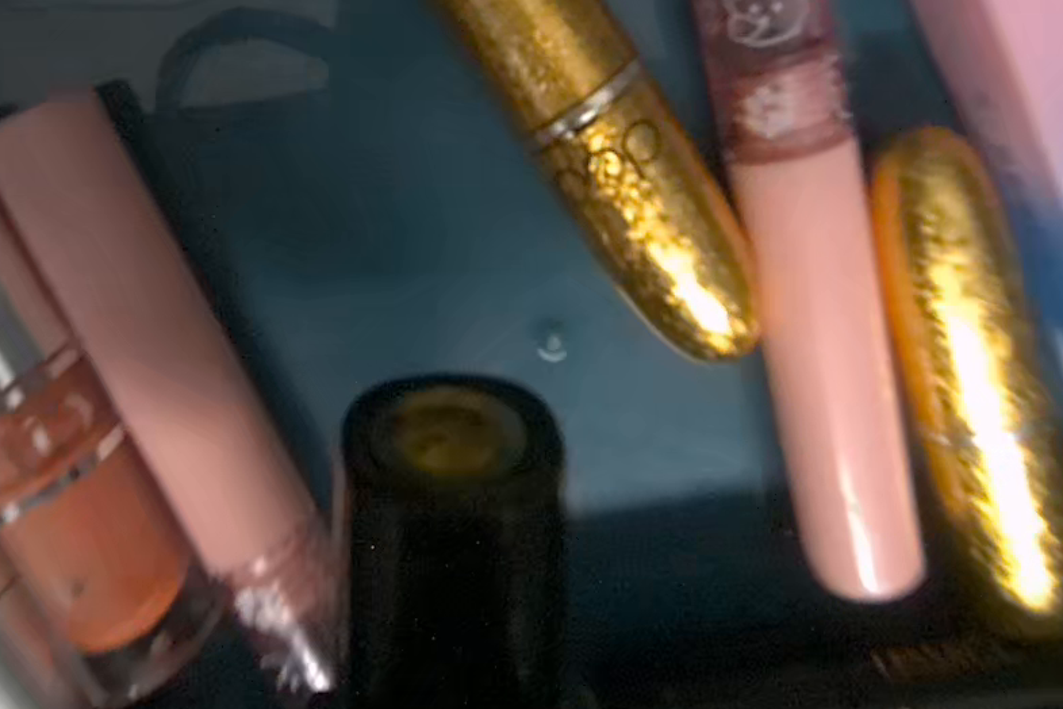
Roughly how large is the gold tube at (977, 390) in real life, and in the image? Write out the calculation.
True span: about 7.4 cm
Edges: (910, 131), (1041, 638)
Apparent span = sqrt((1041 - 910)^2 + (638 - 131)^2) = 524 px
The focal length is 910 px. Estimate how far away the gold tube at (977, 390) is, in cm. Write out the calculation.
Depth = focal length * true span / apparent span = 910 * 7.4 / 524 = 12.9 cm
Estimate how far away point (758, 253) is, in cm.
12.3
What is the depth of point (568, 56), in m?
0.114
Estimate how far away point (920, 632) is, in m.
0.149
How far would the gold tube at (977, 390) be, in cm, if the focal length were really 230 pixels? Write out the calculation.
Depth = focal length * true span / apparent span = 230 * 7.4 / 524 = 3.2 cm
